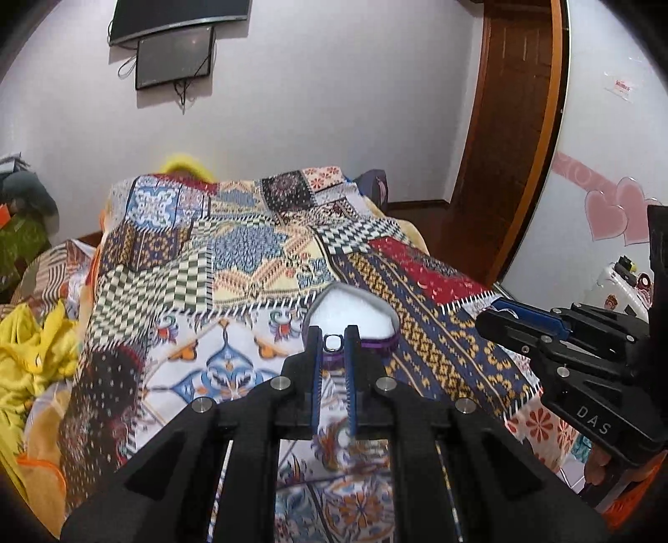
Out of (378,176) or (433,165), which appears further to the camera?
(433,165)

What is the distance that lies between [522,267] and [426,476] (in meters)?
1.324

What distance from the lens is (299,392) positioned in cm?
7.8

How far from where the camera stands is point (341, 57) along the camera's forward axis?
1.102 meters

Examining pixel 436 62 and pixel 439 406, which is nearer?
pixel 439 406

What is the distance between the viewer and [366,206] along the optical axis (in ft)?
2.419

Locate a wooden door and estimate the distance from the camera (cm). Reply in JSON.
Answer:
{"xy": [509, 125], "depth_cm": 131.1}

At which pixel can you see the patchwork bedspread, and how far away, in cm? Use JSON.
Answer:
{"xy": [251, 259], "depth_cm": 35.6}

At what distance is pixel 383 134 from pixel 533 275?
1264 millimetres

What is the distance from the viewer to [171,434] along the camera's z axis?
0.161 ft

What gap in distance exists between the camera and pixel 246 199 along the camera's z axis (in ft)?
2.352

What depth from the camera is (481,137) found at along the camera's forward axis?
1.585 m

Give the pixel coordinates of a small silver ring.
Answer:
(334, 341)

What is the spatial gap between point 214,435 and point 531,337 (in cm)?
14.7

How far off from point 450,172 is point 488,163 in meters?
0.437

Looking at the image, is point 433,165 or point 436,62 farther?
point 433,165

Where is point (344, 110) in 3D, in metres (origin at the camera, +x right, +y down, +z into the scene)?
(0.059, -0.953, 1.332)

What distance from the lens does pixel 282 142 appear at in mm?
1312

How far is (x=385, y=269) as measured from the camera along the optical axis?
37.1 cm

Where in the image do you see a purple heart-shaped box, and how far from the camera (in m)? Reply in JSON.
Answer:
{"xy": [355, 313], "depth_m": 0.278}

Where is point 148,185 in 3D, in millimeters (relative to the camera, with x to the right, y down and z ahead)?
(-471, -211, 498)
